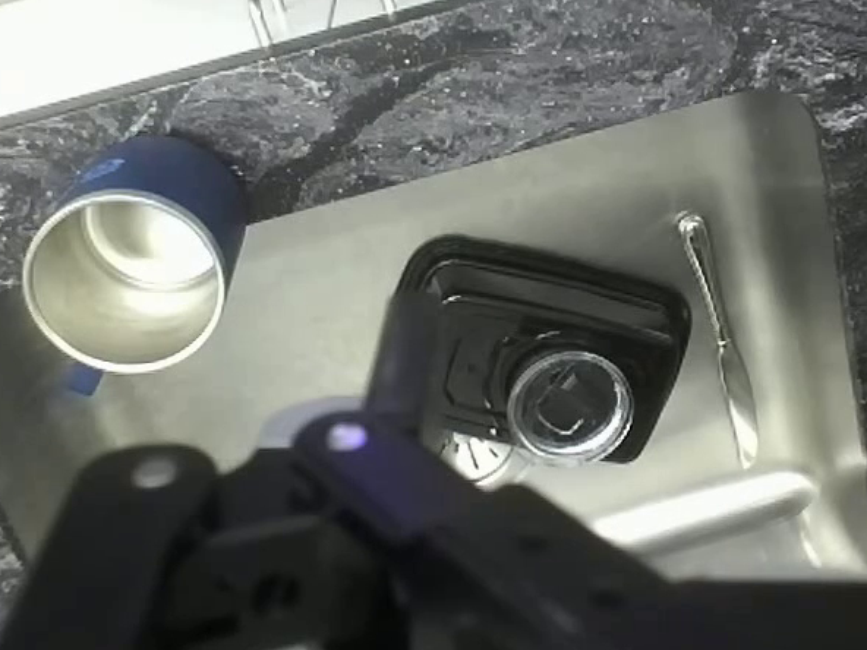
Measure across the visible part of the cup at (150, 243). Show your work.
Physical span ≈ 11.7 cm
Edge pixels: (72, 359), (212, 155)
Span in pixels = √((212 - 72)² + (359 - 155)²) = 247 px
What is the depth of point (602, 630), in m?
0.080
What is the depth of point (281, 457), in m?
0.116
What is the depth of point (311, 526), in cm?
11.2
